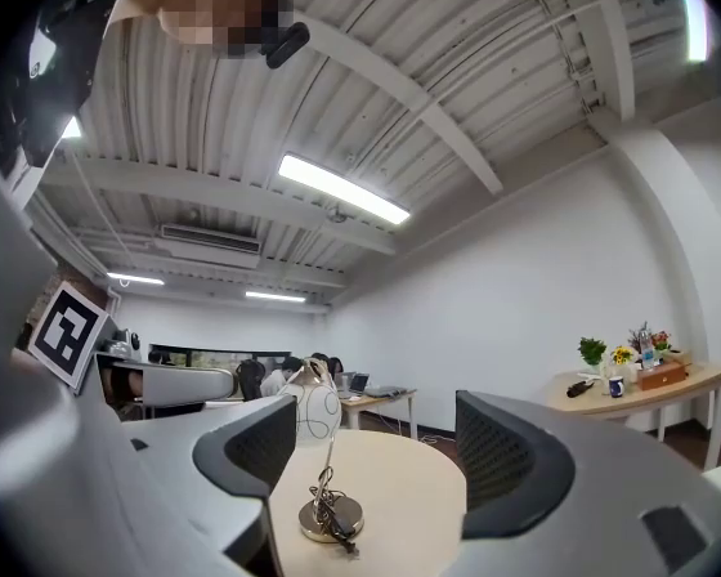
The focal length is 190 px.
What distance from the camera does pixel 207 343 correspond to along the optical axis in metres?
3.934

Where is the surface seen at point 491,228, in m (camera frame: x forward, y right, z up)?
(1.946, 1.512, 0.717)

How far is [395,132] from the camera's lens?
1.480 m

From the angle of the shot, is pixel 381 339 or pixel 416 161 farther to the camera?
pixel 381 339

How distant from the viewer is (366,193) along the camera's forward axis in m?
1.530

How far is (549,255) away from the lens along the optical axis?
1.407 metres

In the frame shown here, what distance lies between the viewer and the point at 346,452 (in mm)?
685

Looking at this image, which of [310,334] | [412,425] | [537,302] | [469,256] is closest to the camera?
[537,302]

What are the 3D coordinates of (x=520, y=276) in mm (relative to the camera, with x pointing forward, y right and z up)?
(1630, 1637, 142)

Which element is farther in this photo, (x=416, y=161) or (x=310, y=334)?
(x=310, y=334)

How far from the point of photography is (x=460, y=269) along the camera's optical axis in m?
2.242

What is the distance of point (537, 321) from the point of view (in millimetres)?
1439

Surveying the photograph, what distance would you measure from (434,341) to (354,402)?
1.388 m

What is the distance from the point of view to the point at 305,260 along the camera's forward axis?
12.610ft

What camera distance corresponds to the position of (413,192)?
7.508ft

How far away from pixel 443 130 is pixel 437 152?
0.547 meters

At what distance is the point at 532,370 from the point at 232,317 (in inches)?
225.73

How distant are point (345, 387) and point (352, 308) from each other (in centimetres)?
213.0

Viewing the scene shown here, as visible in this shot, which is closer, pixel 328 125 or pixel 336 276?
pixel 328 125

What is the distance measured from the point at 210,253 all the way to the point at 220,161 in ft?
4.714

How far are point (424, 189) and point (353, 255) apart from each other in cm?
190.6

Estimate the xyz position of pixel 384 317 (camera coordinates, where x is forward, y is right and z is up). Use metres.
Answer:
(3.312, 0.409, -0.503)

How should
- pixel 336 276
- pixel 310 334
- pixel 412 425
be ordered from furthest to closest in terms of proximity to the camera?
pixel 310 334 > pixel 336 276 > pixel 412 425
